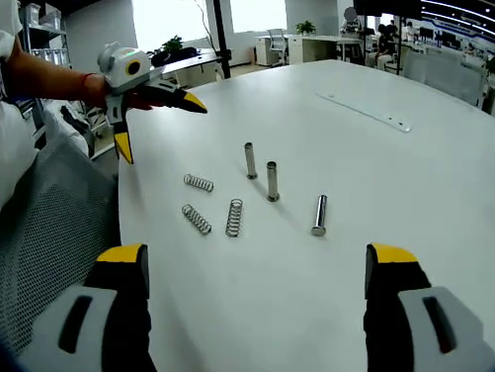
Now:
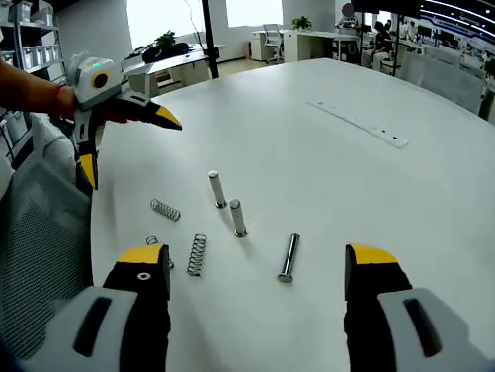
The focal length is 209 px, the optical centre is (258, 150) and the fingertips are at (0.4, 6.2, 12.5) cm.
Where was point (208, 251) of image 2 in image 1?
[245, 214]
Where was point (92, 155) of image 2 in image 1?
[127, 134]
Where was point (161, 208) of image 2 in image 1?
[194, 181]
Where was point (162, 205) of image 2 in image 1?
[195, 178]
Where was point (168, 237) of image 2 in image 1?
[204, 205]
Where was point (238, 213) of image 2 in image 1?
[273, 175]
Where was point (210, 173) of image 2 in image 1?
[245, 143]
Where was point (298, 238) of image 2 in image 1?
[325, 198]
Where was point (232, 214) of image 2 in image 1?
[268, 177]
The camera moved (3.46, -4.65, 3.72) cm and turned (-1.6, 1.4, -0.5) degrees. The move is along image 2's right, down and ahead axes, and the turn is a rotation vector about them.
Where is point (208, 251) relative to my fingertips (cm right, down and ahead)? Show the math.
Same point in image 1: (245, 214)
Lens distortion: too large to triangulate
Depth by eye ≈ 22.5 cm
Right of the camera ≈ -5.9 cm
Down from the camera ≈ 12.1 cm
Offset = (right, down, depth) − fingertips = (-5.9, 12.1, 22.5) − (0.4, 6.2, 12.5) = (-6.3, 5.9, 10.0) cm
Would the fingertips close on that exact spot? no
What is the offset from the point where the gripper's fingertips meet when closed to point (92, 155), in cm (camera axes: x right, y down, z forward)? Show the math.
Same point in image 1: (127, 134)
Lens distortion: too large to triangulate
Depth by eye ≈ 20.9 cm
Right of the camera ≈ -21.5 cm
Down from the camera ≈ 0.6 cm
Offset = (right, down, depth) − fingertips = (-21.5, 0.6, 20.9) − (0.4, 6.2, 12.5) = (-21.9, -5.6, 8.4) cm
Would the fingertips close on that exact spot? no
